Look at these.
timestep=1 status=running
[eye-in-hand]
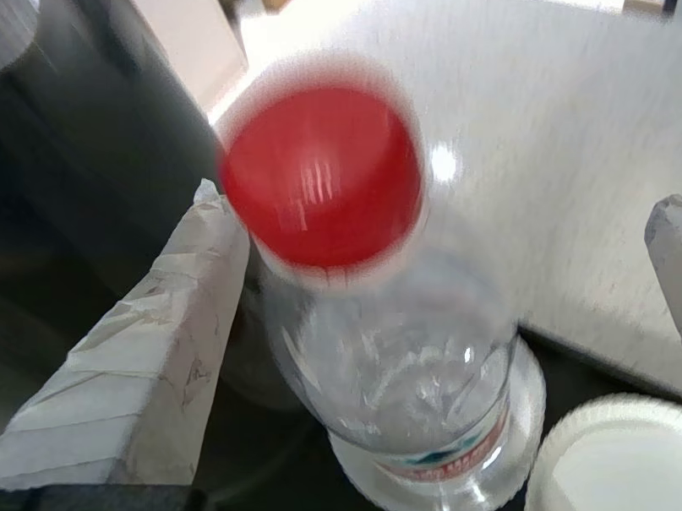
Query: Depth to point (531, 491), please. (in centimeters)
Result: around 24.9 cm
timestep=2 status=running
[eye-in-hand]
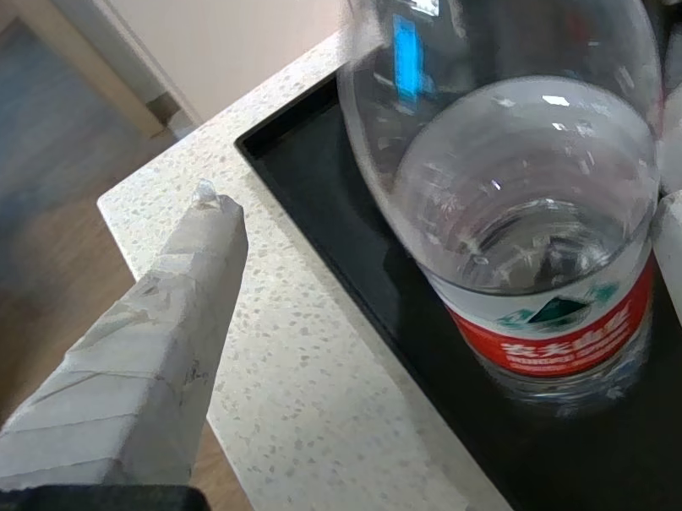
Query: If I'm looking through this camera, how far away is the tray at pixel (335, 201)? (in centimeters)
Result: around 28.6 cm
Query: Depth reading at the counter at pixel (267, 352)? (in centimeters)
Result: around 25.9 cm
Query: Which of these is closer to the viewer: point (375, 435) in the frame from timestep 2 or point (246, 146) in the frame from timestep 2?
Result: point (375, 435) in the frame from timestep 2
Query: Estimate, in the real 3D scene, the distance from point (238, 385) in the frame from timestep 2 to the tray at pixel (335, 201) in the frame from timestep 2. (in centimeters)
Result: around 10.2 cm
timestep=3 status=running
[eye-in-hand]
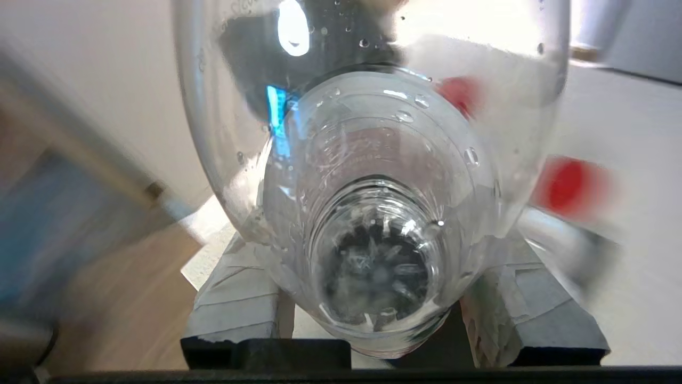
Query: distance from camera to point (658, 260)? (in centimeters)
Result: around 35.3 cm
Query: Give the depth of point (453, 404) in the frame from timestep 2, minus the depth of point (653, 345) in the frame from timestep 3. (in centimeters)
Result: -9.1 cm
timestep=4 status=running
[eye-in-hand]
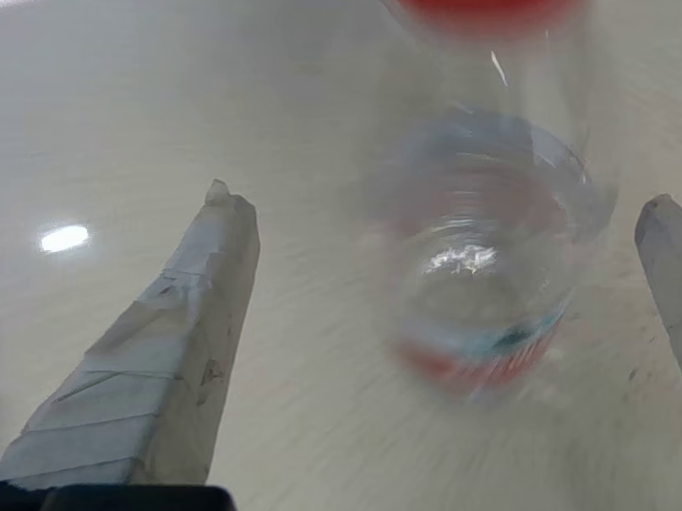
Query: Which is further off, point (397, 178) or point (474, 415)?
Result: point (397, 178)
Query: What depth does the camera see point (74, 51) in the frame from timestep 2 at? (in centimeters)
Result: around 147.5 cm
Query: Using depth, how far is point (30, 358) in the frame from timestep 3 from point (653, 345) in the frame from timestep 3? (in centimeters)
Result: around 187.9 cm
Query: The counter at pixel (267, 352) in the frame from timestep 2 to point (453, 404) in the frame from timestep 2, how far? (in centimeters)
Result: around 9.0 cm
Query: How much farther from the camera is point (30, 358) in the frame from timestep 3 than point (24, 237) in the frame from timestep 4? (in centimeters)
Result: 102.2 cm
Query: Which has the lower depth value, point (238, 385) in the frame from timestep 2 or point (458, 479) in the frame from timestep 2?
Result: point (458, 479) in the frame from timestep 2
